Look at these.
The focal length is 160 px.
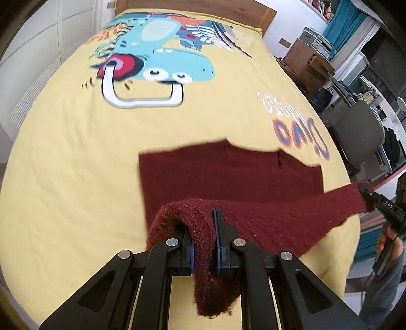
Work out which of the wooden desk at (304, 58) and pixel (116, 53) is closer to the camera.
pixel (116, 53)

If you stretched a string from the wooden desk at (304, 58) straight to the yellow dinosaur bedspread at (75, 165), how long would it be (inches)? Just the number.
80.9

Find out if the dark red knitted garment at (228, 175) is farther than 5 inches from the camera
yes

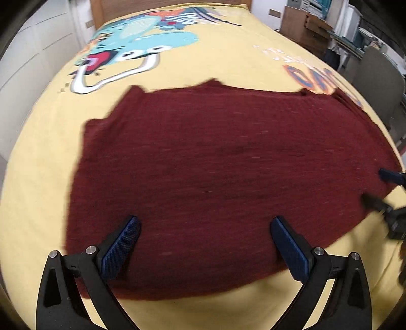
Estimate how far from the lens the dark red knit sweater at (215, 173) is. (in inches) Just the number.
5.1

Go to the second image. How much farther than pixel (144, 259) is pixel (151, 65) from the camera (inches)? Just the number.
5.7

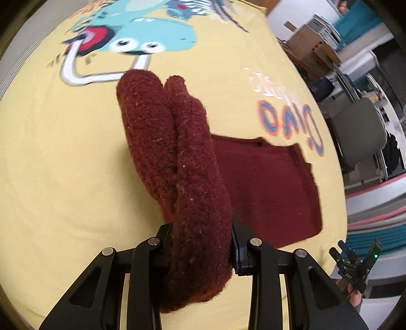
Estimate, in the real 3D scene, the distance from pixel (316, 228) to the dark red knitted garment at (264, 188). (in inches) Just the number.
8.4

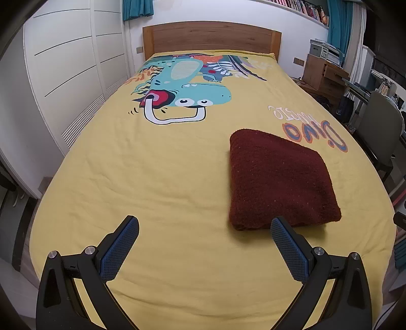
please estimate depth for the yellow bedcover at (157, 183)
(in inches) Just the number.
13.8

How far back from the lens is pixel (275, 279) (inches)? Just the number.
8.4

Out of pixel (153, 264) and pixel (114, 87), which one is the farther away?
pixel (114, 87)

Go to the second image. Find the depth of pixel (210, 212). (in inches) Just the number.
4.6

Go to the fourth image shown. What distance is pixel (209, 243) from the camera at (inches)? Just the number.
10.5

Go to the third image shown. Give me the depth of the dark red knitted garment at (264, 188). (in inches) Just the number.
10.6

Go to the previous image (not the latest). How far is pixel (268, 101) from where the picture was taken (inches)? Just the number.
14.6

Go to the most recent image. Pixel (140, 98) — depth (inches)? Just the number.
26.4

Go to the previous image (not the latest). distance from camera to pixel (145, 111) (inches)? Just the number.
3.6

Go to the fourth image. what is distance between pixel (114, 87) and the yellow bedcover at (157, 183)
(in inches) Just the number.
58.7

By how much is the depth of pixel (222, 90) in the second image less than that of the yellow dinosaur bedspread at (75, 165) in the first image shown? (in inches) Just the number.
1.5

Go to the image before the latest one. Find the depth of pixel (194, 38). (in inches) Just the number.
14.3

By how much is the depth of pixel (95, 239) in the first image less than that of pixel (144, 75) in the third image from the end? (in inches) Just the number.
1.2

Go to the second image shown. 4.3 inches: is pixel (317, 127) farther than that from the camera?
yes

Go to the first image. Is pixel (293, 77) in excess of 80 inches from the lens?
no

